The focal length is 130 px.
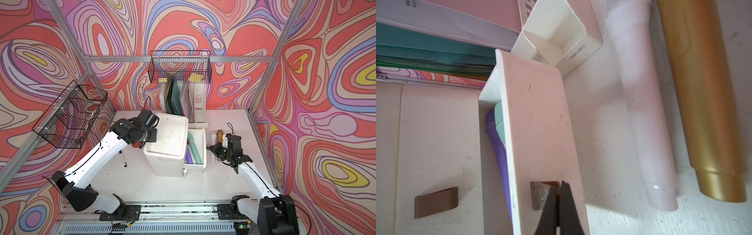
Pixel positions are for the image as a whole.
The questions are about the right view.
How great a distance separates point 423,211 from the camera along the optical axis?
14.1cm

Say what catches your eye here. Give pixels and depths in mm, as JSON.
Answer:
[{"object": "white microphone", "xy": [640, 101], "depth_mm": 142}, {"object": "purple microphone", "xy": [498, 146], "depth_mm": 193}, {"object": "teal microphone", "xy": [499, 118], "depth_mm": 178}]

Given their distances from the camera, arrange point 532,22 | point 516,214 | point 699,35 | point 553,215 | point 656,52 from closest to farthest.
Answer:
point 553,215 < point 516,214 < point 699,35 < point 656,52 < point 532,22

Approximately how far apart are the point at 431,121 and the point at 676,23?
0.915 feet

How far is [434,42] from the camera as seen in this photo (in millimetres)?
240

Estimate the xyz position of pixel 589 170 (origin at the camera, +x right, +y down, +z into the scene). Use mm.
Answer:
(54, 85, 227)

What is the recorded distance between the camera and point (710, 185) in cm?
10.9

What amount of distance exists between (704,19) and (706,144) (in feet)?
0.317

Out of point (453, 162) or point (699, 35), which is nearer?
point (699, 35)

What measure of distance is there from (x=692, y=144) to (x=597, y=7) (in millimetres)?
223

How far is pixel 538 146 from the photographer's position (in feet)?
0.359

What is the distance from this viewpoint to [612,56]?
0.196 metres

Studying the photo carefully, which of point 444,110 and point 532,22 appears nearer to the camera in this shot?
point 444,110

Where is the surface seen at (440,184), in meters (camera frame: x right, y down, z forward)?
(-0.140, 0.074, 0.155)

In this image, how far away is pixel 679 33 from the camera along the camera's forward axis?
0.384 ft

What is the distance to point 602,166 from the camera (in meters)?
0.207

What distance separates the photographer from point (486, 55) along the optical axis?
0.949ft

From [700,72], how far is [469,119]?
260 millimetres
